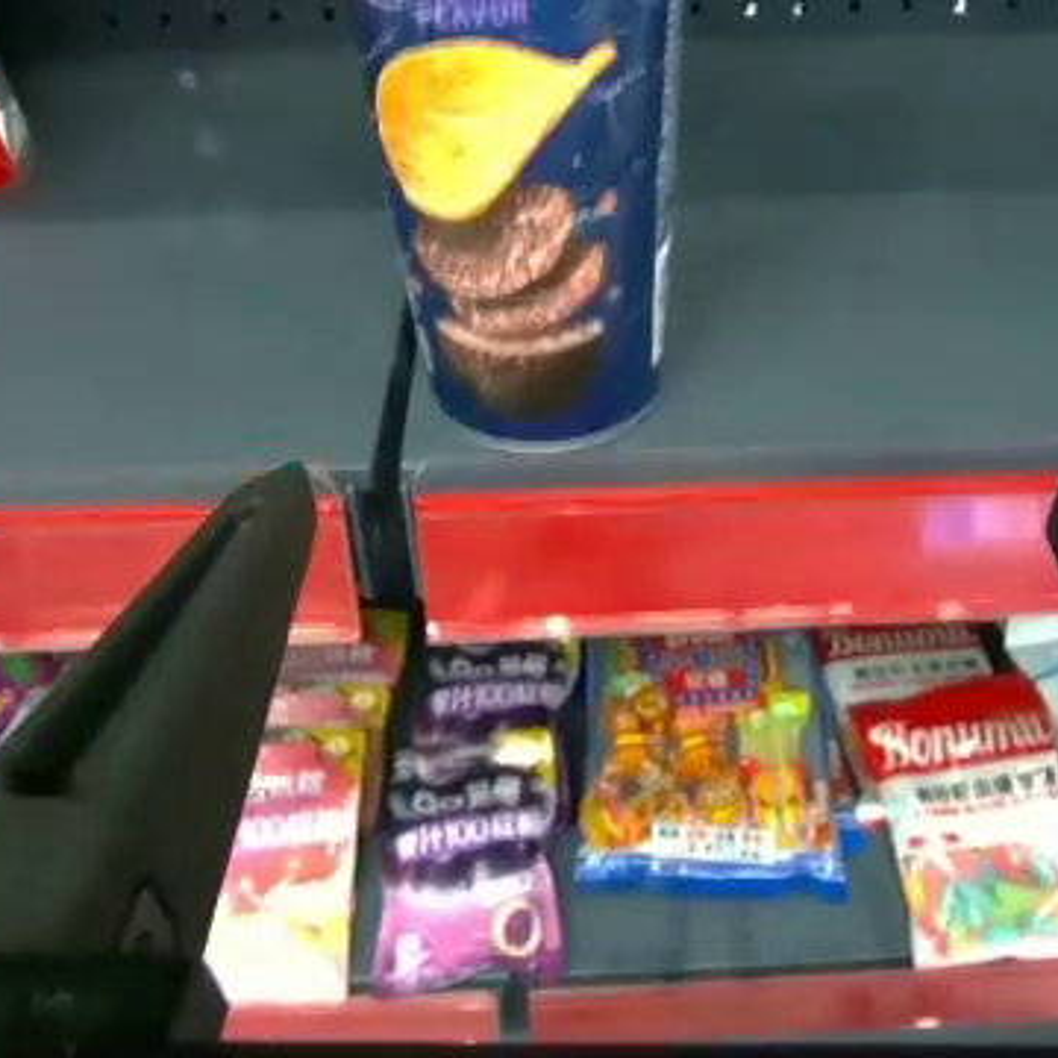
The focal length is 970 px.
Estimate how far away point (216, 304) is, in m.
0.31
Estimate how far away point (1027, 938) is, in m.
0.57
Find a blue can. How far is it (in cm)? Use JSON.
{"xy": [521, 86], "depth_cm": 18.8}
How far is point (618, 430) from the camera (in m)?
0.26
